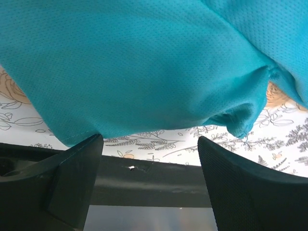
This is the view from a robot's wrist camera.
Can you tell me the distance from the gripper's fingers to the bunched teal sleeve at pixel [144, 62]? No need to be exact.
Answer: 68 millimeters.
